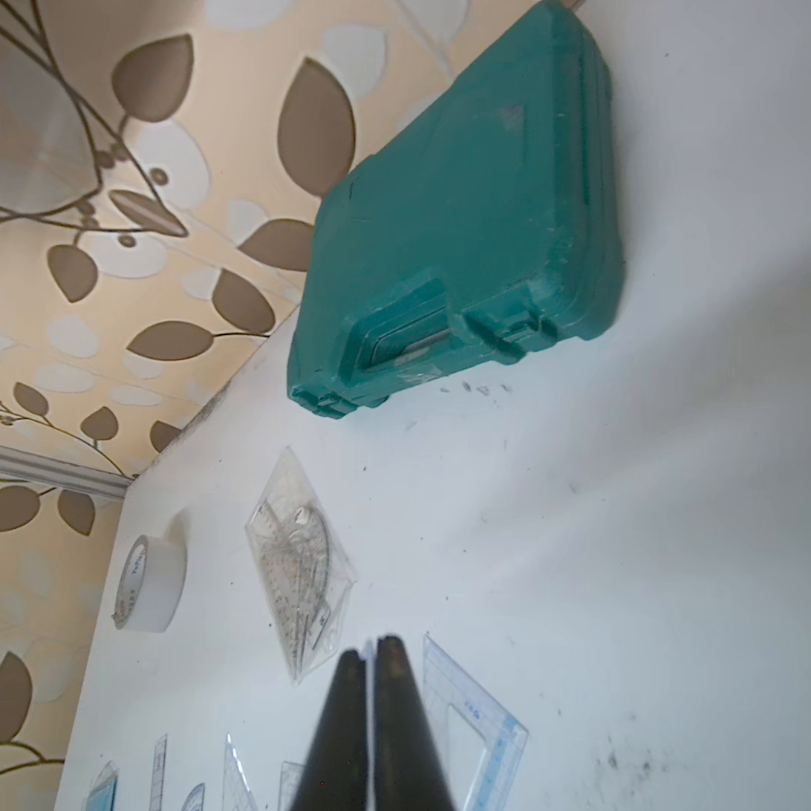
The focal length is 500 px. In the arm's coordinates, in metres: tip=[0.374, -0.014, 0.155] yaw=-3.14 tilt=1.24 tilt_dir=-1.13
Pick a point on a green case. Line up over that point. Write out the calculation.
Green case: at (465, 263)
Where the gripper would land: (694, 705)
Error right in the picture ≈ -0.030 m
Error up in the picture ≈ 0.188 m
Picture right, in the arm's axes = (cos(yaw), sin(yaw)) = (cos(-3.14), sin(-3.14)) = (-1.000, -0.002)
Picture up, in the arm's axes = (-sin(yaw), cos(yaw)) = (0.002, -1.000)
Move = error right * picture right + error up * picture up = -0.030 * (-1.000, -0.002) + 0.188 * (0.002, -1.000) = (0.030, -0.188) m
New position = tip + move = (0.374, -0.014) + (0.030, -0.188) = (0.404, -0.202) m
Length of the move = sqrt(0.030^2 + (-0.188)^2) = 0.190 m
Lined up to begin with (within 0.02 m)? 0.190 >= 0.02, so no
